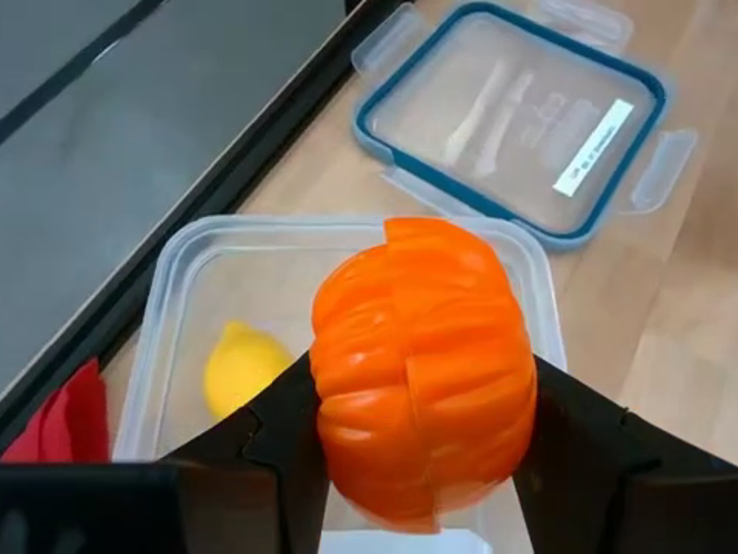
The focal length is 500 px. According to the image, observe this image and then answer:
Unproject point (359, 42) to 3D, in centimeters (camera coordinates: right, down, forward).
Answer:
(-0.7, -16.4, 34.9)

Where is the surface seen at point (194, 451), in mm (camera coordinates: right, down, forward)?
(-22, 22, 61)

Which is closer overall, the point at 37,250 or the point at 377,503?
the point at 377,503

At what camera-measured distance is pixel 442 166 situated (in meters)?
0.32

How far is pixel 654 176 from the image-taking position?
1.013ft

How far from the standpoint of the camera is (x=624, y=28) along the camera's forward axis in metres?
0.36

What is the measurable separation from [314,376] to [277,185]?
0.24 metres

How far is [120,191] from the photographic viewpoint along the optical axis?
1015 millimetres

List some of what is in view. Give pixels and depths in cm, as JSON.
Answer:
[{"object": "yellow lemon", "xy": [245, 370], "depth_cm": 21.9}, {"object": "lid", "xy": [512, 111], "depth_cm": 33.4}]

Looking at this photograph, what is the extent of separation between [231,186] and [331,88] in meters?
0.10

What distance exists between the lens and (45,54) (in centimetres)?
123.0

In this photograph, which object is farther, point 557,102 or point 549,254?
point 557,102

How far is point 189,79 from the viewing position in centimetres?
115.4

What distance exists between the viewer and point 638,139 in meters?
0.32

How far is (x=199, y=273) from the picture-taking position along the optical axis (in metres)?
0.23

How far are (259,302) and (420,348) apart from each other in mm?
214

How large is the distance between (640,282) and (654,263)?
1.7 centimetres

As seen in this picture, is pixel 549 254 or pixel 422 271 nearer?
pixel 422 271
